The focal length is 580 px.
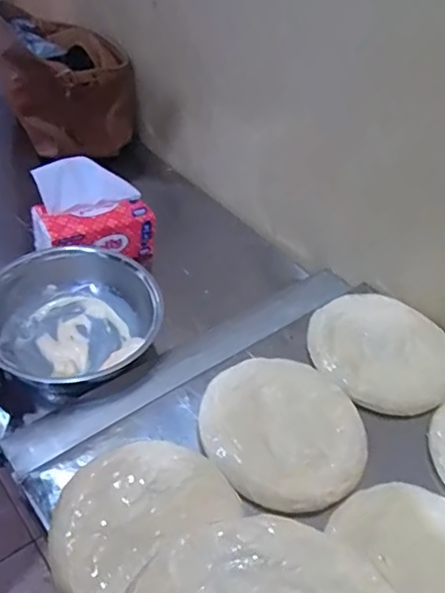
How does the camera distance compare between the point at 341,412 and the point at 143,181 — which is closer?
the point at 341,412

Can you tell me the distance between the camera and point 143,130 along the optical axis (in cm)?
130.4

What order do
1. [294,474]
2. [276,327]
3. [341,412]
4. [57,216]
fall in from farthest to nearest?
1. [57,216]
2. [276,327]
3. [341,412]
4. [294,474]

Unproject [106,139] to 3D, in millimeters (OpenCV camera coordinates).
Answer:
(-257, -346, 1282)

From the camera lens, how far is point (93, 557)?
0.579 m

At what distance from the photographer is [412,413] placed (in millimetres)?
764

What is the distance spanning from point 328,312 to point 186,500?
0.368 meters

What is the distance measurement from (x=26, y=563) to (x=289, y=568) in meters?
1.151

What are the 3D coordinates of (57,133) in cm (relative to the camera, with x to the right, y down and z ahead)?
(-34.9, -34.5, 122.7)

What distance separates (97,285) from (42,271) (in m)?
0.090

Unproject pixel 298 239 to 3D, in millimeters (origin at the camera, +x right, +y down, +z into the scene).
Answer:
(146, -109, 1124)

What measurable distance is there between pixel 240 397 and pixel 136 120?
785 millimetres

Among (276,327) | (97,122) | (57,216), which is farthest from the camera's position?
(97,122)

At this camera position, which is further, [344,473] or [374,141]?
[374,141]

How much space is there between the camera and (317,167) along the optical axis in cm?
107.7

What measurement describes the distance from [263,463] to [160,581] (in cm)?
32.4

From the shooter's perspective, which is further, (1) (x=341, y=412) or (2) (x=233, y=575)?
(1) (x=341, y=412)

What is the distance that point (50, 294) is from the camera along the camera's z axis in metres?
0.932

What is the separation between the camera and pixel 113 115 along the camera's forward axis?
124.4cm

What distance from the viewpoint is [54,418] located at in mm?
753

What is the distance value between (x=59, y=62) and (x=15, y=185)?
1.100ft

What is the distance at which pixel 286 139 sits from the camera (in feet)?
3.671

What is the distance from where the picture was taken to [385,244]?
3.097ft
